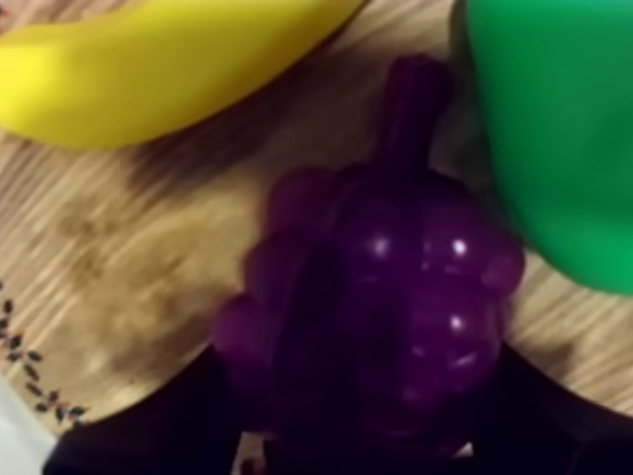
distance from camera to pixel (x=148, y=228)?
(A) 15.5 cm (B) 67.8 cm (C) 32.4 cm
(A) 15.5 cm
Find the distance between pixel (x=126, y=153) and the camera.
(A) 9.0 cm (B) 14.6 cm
(B) 14.6 cm
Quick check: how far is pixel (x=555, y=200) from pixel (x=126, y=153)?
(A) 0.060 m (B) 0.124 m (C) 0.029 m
(B) 0.124 m
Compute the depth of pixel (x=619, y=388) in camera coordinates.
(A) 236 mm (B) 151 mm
(B) 151 mm
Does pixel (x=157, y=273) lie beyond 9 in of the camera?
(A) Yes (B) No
(B) No
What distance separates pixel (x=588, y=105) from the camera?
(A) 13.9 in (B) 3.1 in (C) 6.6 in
(B) 3.1 in
